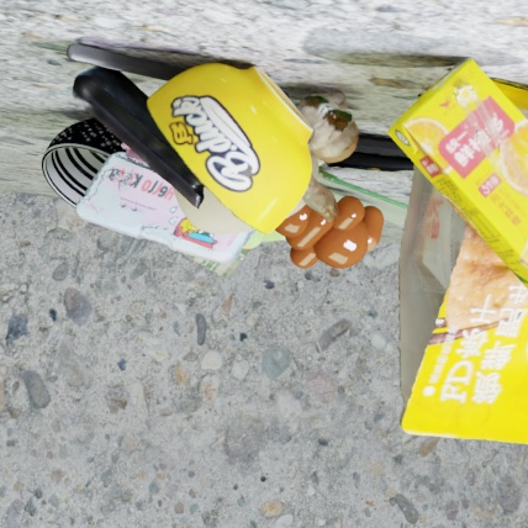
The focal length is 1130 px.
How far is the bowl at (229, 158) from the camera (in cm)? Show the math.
Edge pixels: (192, 66), (286, 218)
Actual size across the line of sight ≈ 11.5 cm
Apparent size = √((286 − 192)² + (218 − 66)²) = 179 px
Depth = focal length × actual size ÷ apparent size = 1130 × 11.5 ÷ 179 = 72.6 cm
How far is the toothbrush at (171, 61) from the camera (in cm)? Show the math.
Edge pixels: (67, 46), (254, 66)
Actual size across the line of sight ≈ 12.7 cm
Apparent size = √((254 − 67)² + (66 − 46)²) = 188 px
Depth = focal length × actual size ÷ apparent size = 1130 × 12.7 ÷ 188 = 76.3 cm
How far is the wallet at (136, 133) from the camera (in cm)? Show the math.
Edge pixels: (84, 71), (203, 192)
Actual size across the line of sight ≈ 11.3 cm
Apparent size = √((203 − 84)² + (192 − 71)²) = 170 px
Depth = focal length × actual size ÷ apparent size = 1130 × 11.3 ÷ 170 = 75.1 cm
